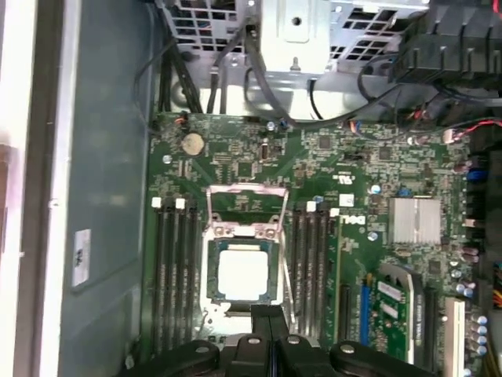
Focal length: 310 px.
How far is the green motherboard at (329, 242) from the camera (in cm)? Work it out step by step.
Physical span ≈ 29.7 cm
Opposite edges: (145, 235), (460, 247)
Apparent span = √((460 − 145)² + (247 − 235)²) = 315 px
Depth = focal length × physical span ÷ apparent span = 310 × 29.7 ÷ 315 = 29.2 cm
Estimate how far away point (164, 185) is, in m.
0.287
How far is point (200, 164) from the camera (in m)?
0.288
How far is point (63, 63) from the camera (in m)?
0.138
